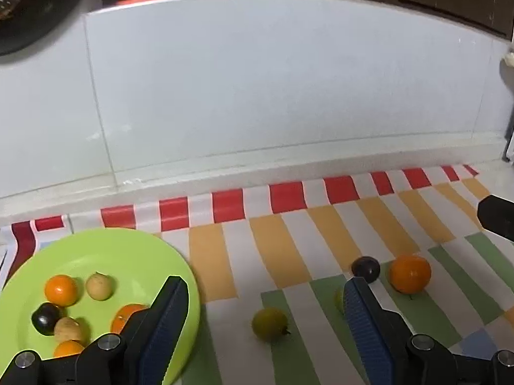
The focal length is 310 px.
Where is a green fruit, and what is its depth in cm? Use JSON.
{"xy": [270, 325], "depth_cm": 22.1}
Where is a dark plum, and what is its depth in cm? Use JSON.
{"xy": [366, 268], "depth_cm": 26.7}
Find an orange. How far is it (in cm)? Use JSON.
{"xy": [410, 274], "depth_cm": 24.8}
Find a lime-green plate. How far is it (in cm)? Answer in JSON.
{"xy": [109, 249], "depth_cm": 28.9}
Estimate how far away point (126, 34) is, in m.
0.245
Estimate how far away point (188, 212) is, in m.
0.350
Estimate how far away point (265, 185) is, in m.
0.375
